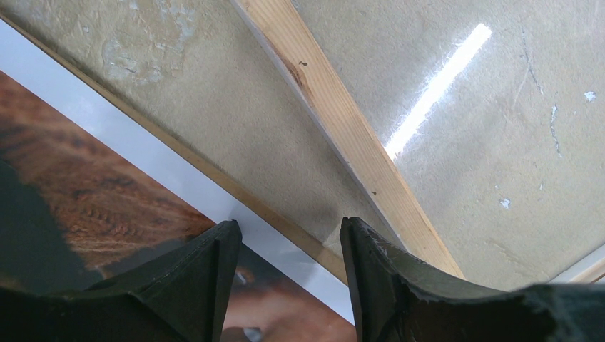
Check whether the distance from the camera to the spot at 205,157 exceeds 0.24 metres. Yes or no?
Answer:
no
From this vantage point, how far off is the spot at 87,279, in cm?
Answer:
14.7 centimetres
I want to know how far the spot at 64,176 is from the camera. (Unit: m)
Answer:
0.132 metres
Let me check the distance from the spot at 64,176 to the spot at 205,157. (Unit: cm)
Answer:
6.0 centimetres
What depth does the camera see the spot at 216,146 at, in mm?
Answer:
143 millimetres
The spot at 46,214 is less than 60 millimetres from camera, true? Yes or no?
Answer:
no
